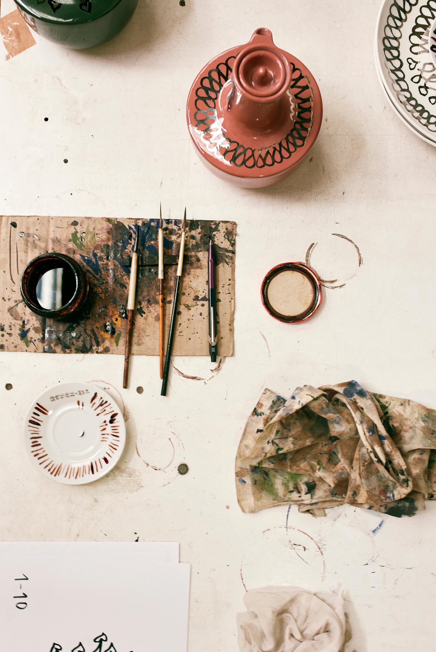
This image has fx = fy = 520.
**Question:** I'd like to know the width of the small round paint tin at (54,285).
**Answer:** About 7.2 centimeters.

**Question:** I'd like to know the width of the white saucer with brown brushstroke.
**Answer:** About 11.0 centimeters.

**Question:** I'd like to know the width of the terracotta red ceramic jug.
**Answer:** About 13.6 centimeters.

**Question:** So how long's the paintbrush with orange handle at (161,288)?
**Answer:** About 18.8 centimeters.

